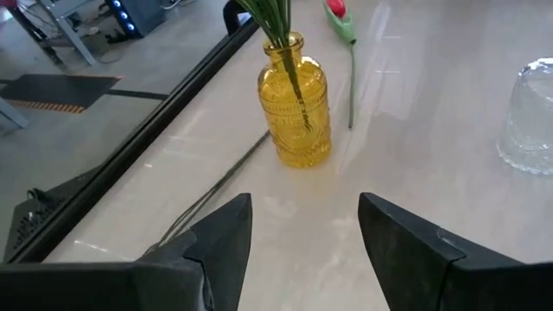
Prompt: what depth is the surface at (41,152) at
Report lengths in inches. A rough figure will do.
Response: roughly 77 inches

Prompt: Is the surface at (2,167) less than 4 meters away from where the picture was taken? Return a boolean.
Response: true

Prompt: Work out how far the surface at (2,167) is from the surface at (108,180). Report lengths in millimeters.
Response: roughly 2356 millimeters

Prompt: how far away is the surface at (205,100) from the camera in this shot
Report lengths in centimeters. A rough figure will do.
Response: roughly 44 centimeters

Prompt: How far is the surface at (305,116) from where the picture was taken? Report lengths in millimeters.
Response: roughly 250 millimeters

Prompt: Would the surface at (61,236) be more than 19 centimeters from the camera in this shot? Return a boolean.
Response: true

